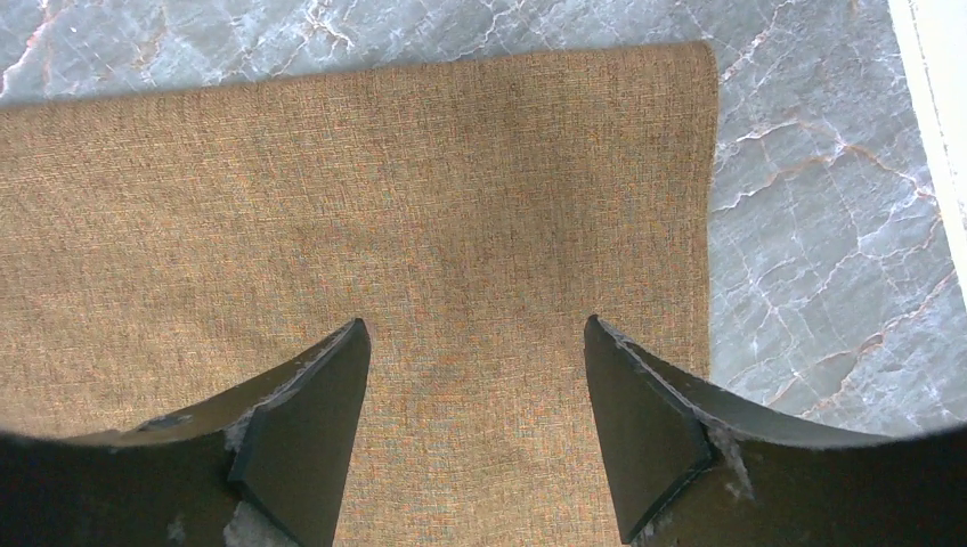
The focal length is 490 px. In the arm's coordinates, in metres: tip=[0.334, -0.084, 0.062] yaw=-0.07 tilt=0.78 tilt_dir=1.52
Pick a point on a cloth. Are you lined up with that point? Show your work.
Cloth: pixel (457, 202)
Where the gripper would land, going straight down: (480, 301)
Error right in the image: about -0.009 m
Error up in the image: about 0.040 m
Image right, in the arm's axes = (cos(yaw), sin(yaw)) = (cos(-0.07), sin(-0.07)) = (0.998, -0.070)
Image up, in the arm's axes = (-sin(yaw), cos(yaw)) = (0.070, 0.998)
Move = error right * image right + error up * image up = -0.009 * (0.998, -0.070) + 0.040 * (0.070, 0.998) = (-0.006, 0.041) m
Goal = tip + move = (0.334, -0.084) + (-0.006, 0.041) = (0.328, -0.043) m
Length of the move = sqrt((-0.006)^2 + 0.041^2) = 0.041 m
Lined up (within 0.02 m)? 0.041 >= 0.02, so no
